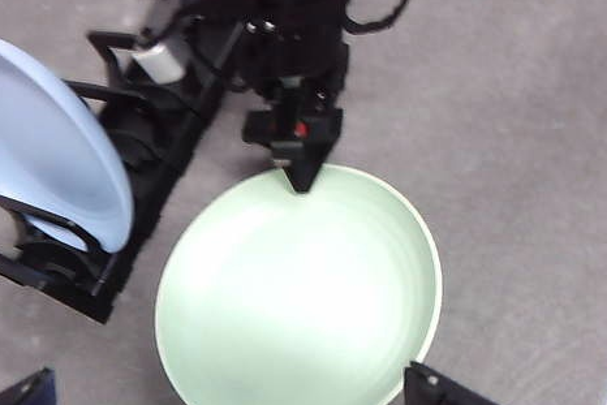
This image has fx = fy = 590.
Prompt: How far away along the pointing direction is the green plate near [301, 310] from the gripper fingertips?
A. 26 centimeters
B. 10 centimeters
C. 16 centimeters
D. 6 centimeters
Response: A.

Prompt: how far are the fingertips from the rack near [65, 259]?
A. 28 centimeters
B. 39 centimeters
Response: B.

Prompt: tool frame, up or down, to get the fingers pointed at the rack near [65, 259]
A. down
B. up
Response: A.

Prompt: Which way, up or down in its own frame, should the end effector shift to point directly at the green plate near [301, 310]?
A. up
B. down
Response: B.

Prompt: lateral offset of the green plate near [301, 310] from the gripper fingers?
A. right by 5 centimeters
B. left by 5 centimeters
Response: A.

